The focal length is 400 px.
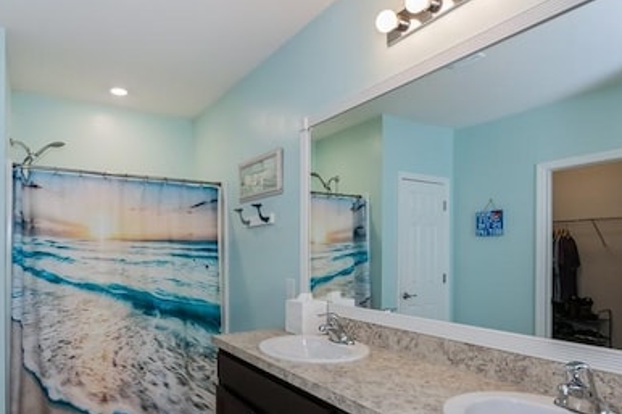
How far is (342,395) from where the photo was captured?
1.11 m

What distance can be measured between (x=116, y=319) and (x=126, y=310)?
87 millimetres

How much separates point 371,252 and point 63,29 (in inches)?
79.7

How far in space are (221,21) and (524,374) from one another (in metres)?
2.06

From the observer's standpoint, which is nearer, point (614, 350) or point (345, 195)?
point (614, 350)

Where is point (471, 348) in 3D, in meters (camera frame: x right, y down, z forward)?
(0.52, 0.48, 1.42)

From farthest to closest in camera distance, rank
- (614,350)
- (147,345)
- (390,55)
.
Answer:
(147,345), (390,55), (614,350)

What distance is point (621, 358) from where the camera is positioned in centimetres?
112

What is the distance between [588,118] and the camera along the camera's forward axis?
128 cm

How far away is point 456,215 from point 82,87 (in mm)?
2708

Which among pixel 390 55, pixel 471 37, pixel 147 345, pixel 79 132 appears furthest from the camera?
pixel 79 132

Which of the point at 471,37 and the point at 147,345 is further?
the point at 147,345

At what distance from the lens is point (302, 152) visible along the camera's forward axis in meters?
2.24

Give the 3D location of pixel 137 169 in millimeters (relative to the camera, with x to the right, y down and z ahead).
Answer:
(-1522, -315, 3355)

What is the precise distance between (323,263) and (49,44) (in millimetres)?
2035

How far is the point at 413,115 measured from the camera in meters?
1.73

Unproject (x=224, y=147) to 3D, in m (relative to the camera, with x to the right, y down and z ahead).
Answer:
(-0.69, -0.44, 3.09)

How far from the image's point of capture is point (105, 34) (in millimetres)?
2212

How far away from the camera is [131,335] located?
2.48 m

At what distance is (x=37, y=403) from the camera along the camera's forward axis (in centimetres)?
208

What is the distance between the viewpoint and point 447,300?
1555mm

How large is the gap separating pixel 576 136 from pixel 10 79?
321cm
